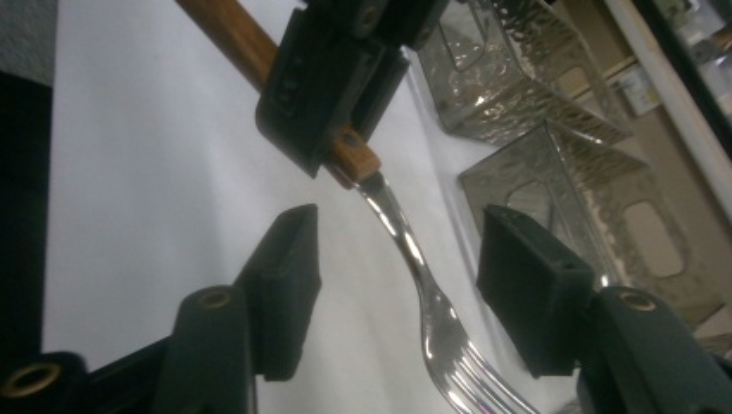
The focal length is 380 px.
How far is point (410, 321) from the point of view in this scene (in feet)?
0.67

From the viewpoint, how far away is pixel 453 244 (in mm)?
257

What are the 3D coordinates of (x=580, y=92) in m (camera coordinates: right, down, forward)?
(0.269, -0.144, 0.466)

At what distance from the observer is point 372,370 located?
178 mm

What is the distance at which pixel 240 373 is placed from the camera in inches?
1.92

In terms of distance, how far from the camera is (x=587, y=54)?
46.3 cm

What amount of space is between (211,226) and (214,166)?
3.0cm

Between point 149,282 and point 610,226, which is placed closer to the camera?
point 149,282

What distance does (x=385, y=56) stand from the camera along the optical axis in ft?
0.36

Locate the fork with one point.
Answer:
(406,250)

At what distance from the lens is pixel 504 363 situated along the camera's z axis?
0.24 meters

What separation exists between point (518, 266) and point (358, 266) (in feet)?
0.41

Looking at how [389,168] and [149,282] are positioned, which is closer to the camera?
[149,282]

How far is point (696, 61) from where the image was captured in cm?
98.0

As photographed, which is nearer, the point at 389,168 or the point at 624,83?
the point at 389,168

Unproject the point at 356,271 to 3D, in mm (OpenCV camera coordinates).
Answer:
(-5, 34, 196)

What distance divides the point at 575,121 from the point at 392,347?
11.07 inches

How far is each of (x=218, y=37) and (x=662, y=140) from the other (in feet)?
5.44
